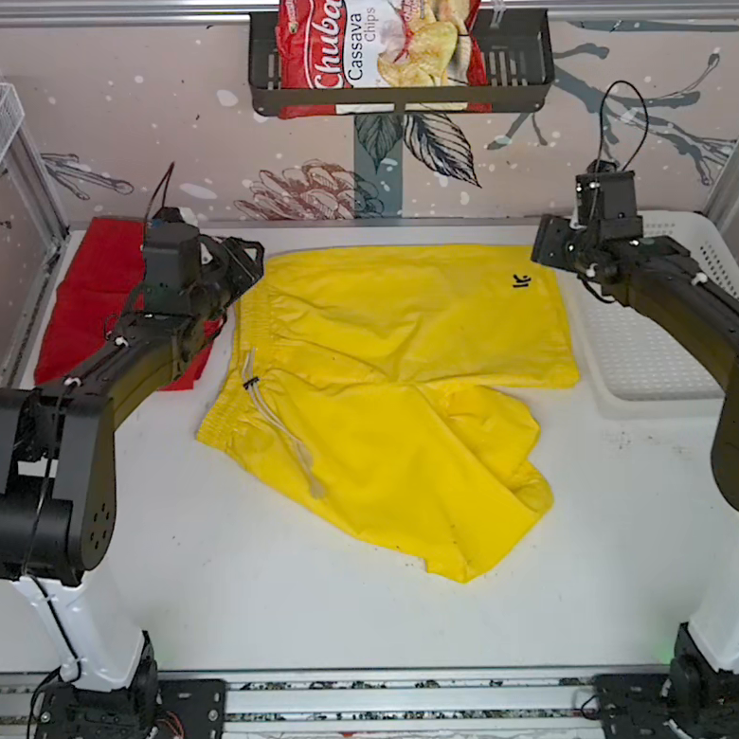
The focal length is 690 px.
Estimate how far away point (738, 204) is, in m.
1.227
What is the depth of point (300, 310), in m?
1.086
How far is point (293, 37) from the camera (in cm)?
91.6
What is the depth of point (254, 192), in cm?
125.6
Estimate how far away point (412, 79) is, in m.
0.914
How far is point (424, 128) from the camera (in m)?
1.167
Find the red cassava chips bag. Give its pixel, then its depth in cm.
(335, 34), 90.7 cm
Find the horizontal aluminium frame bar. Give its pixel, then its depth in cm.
(649, 1), 96.0 cm
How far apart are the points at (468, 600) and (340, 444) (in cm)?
25.0
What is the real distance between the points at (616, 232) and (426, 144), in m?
0.486
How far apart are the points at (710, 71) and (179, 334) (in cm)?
90.2
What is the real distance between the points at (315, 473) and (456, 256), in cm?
45.8
